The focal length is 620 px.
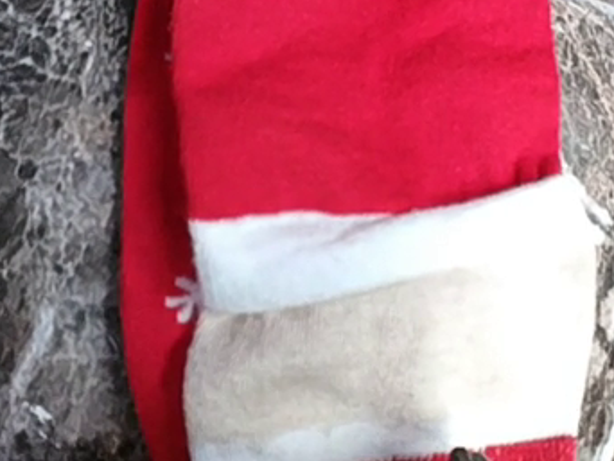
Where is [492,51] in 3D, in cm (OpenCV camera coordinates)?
(3.6, -3.4, 11.1)

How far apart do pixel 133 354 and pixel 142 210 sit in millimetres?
24

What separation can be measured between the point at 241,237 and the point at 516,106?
0.059m

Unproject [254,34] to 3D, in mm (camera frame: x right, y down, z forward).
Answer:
(-8, -31, 94)

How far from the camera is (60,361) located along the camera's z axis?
100 millimetres

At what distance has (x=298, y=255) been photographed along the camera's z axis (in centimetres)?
9.4

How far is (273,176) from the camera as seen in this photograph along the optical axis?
94mm

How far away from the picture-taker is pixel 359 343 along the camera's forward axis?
9.5 cm

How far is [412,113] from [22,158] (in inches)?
2.72

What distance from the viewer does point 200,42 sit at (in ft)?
0.299

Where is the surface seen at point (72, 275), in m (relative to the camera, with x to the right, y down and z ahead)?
(-0.041, 0.008, 0.102)

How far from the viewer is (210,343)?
0.308 ft

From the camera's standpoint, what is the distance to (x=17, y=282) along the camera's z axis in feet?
0.323

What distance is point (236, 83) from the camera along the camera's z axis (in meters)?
0.094

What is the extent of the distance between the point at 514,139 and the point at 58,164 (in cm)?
8.3

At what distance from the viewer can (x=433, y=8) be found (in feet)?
0.351

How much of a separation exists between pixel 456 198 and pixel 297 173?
30 millimetres

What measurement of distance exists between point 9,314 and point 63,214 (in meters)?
0.020
